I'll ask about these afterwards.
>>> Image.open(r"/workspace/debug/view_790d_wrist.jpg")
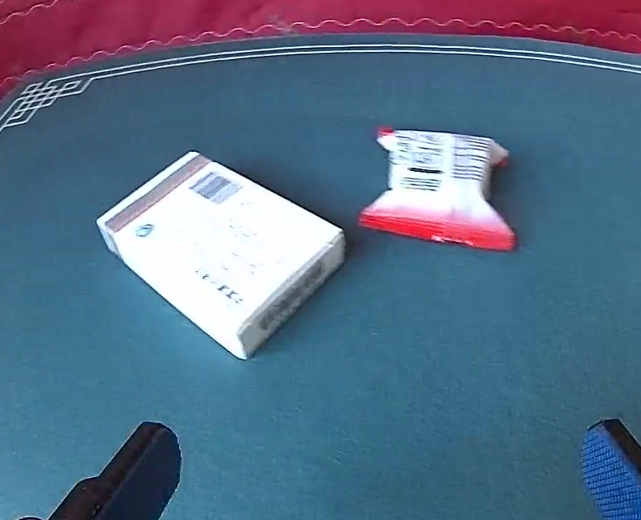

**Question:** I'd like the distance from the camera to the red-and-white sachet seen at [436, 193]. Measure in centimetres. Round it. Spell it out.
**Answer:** Twenty-one centimetres

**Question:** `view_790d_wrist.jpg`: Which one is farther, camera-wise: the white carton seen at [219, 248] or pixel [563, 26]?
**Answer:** Pixel [563, 26]

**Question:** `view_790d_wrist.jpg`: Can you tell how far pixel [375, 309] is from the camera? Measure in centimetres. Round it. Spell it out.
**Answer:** Twenty centimetres

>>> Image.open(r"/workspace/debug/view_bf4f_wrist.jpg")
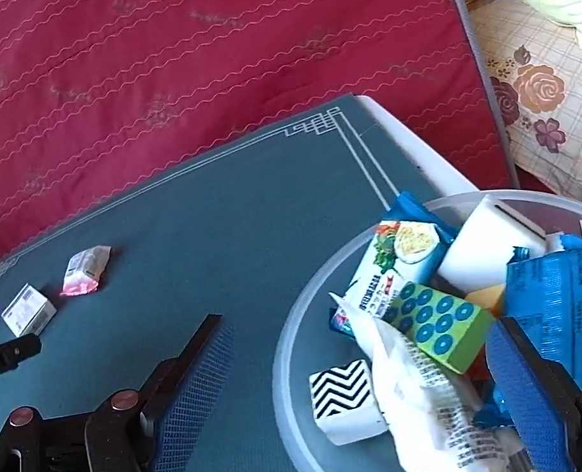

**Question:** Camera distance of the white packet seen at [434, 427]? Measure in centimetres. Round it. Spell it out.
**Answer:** Fourteen centimetres

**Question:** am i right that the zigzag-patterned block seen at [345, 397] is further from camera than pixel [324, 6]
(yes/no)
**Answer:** No

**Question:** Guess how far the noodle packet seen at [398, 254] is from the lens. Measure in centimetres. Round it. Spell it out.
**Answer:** Twenty-three centimetres

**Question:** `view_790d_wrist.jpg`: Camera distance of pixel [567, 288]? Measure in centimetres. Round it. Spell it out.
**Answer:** Twenty centimetres

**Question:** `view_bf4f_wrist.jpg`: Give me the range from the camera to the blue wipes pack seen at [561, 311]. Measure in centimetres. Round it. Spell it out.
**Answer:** Thirteen centimetres

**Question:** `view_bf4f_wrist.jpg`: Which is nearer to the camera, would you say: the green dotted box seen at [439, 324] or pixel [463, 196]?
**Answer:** The green dotted box seen at [439, 324]

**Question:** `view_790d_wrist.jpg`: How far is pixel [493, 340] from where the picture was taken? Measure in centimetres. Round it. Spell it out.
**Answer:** Nineteen centimetres

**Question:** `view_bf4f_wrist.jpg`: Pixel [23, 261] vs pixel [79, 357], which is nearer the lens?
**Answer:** Pixel [79, 357]

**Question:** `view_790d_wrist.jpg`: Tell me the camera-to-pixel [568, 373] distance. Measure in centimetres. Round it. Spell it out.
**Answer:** Seventeen centimetres

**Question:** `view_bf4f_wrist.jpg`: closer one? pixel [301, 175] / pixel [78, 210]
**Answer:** Pixel [301, 175]

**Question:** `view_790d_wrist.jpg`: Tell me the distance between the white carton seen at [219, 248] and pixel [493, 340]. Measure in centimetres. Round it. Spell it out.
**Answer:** Twelve centimetres

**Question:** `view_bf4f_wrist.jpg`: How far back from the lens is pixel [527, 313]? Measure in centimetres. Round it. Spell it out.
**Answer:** Fifteen centimetres

